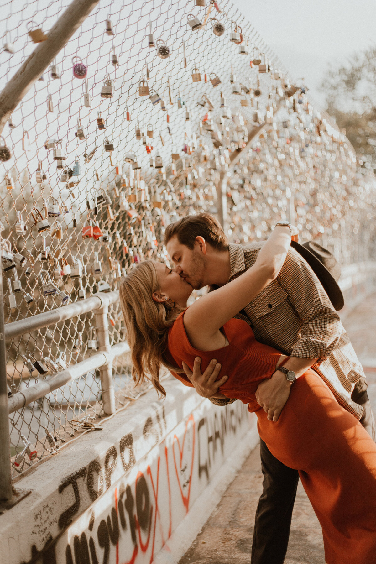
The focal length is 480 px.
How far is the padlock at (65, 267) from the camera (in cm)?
243.9
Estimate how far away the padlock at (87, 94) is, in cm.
229.1
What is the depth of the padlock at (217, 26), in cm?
285.4
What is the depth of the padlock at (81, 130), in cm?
232.8
